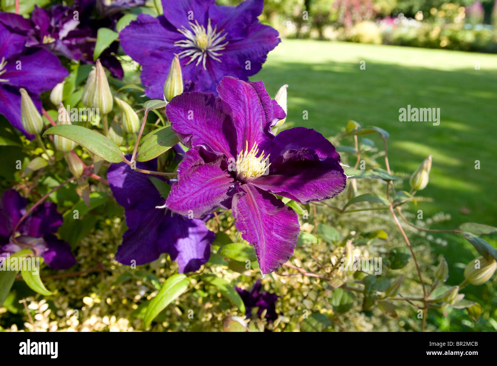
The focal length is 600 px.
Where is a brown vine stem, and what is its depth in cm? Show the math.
Location: (31, 210)
Endpoints: (15, 242), (71, 177)
Span in the image = √((71 − 15)² + (242 − 177)²) = 86 px
Actual span ≈ 7.5 cm
Depth = focal length × actual span ÷ span in the image = 600 × 7.5 ÷ 86 = 52.3 cm
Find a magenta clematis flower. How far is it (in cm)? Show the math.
Location: (249, 165)
Endpoints: (182, 94), (298, 232)
Span in the image = √((298 − 182)² + (232 − 94)²) = 180 px
Actual span ≈ 12.8 cm
Depth = focal length × actual span ÷ span in the image = 600 × 12.8 ÷ 180 = 42.7 cm
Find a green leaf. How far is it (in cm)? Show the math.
Location: (89, 141)
Endpoints: (50, 127), (124, 156)
Span in the image = √((124 − 50)² + (156 − 127)²) = 79 px
Actual span ≈ 5.4 cm
Depth = focal length × actual span ÷ span in the image = 600 × 5.4 ÷ 79 = 41.0 cm
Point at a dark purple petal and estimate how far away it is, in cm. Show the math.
Location: (303, 167)
Endpoints: (269, 157), (346, 178)
Span in the image = √((346 − 269)² + (178 − 157)²) = 80 px
Actual span ≈ 5.7 cm
Depth = focal length × actual span ÷ span in the image = 600 × 5.7 ÷ 80 = 42.8 cm
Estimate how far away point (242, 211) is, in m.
0.410
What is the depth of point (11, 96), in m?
0.530
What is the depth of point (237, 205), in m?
0.412
